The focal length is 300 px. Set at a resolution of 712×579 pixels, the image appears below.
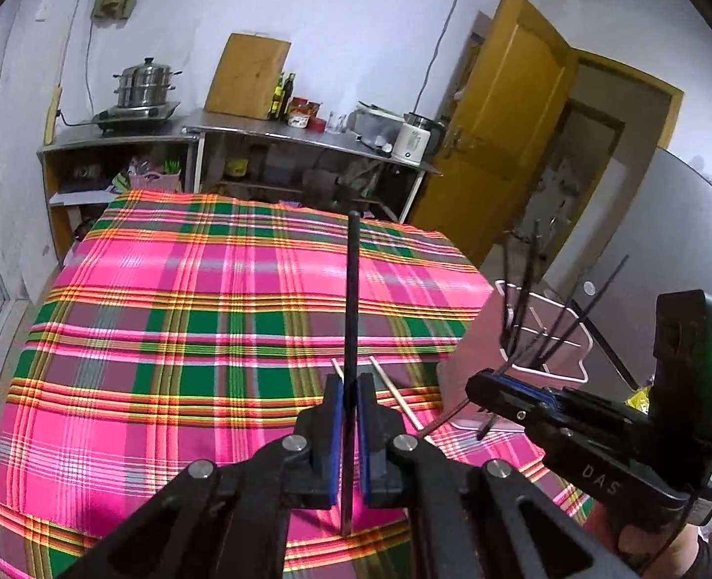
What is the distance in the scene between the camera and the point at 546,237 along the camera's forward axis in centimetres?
332.9

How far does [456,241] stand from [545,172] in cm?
216.2

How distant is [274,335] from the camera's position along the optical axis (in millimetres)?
324

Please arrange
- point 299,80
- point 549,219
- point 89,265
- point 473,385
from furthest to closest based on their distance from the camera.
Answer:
1. point 549,219
2. point 299,80
3. point 89,265
4. point 473,385

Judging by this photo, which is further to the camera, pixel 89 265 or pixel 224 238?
pixel 224 238

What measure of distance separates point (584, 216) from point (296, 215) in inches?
116.98

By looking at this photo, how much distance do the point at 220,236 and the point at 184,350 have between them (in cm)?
23.1

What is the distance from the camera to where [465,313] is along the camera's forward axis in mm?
490

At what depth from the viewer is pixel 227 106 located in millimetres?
1190

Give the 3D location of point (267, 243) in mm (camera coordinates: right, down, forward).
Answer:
(-140, -74, 464)

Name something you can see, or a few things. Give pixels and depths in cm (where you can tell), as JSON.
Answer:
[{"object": "plaid tablecloth", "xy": [179, 320], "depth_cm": 29.3}, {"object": "yellow door", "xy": [500, 127], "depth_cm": 142.0}, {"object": "steel counter", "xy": [303, 132]}, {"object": "black chopstick", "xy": [352, 286]}, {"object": "steamer pot", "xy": [145, 88], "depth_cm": 78.8}]

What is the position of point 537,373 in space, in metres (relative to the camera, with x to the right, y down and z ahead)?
(0.178, 0.079, 0.251)

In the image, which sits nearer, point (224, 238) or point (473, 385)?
point (473, 385)

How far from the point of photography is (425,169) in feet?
4.393

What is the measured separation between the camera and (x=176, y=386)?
0.777 ft

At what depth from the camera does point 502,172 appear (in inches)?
65.15

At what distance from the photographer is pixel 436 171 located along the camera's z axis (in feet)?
4.492

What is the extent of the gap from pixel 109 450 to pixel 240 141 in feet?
4.743
